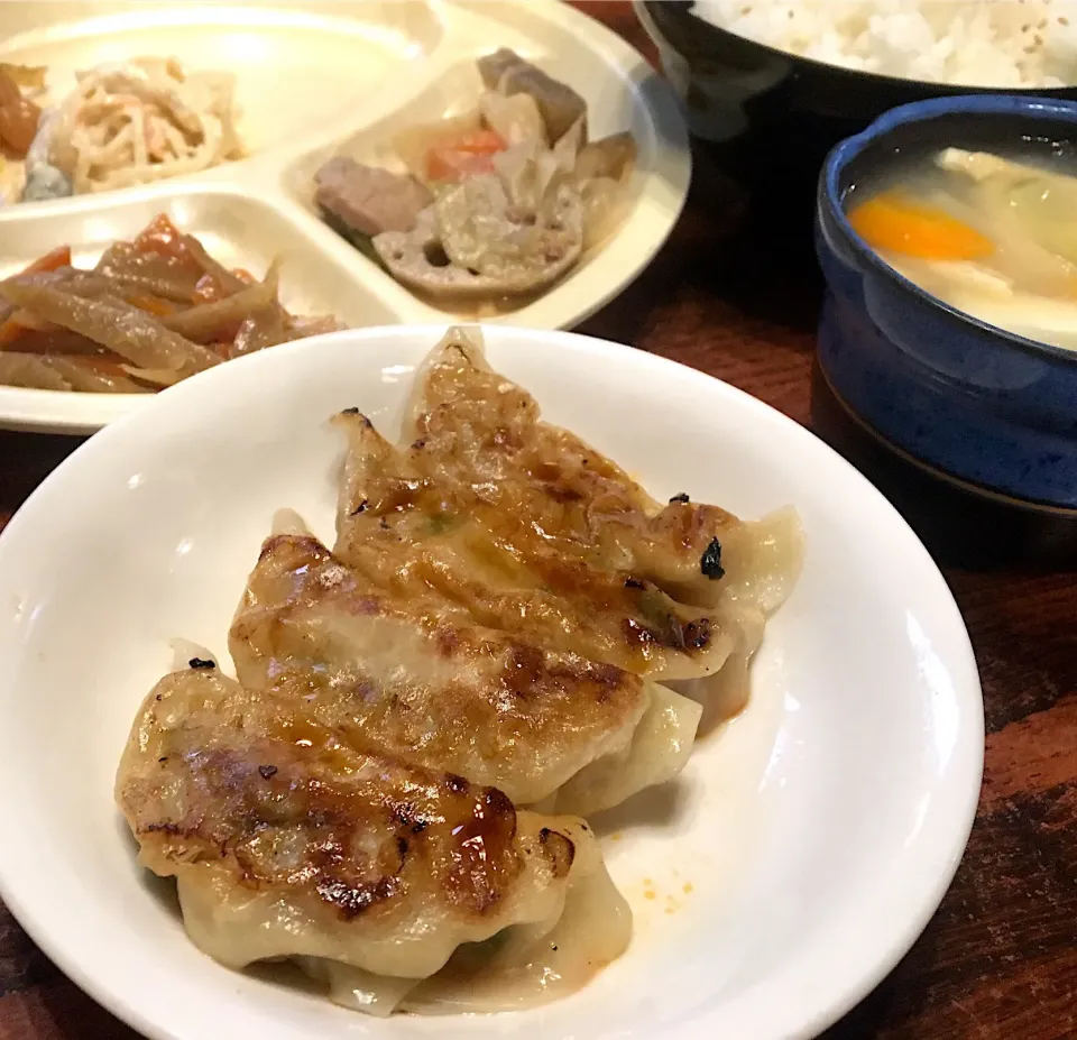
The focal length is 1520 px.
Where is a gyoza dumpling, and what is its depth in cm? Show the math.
Pixel: (331, 839)
Endpoints: (120, 772), (618, 933)
Span in pixels = sqrt((618 - 120)**2 + (933 - 772)**2) = 523 px
Real span ~ 8.2 cm
Depth = focal length * real span / span in pixels = 1520 * 8.2 / 523 = 23.8 cm
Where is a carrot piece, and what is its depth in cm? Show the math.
Pixel: (917, 230)
Endpoints: (849, 212), (994, 249)
Span in pixels = sqrt((994 - 849)**2 + (249 - 212)**2) = 150 px
Real span ~ 3.3 cm
Depth = focal length * real span / span in pixels = 1520 * 3.3 / 150 = 33.4 cm
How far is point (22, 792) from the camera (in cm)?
23.7
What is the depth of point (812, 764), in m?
0.27
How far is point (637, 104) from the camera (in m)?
0.45
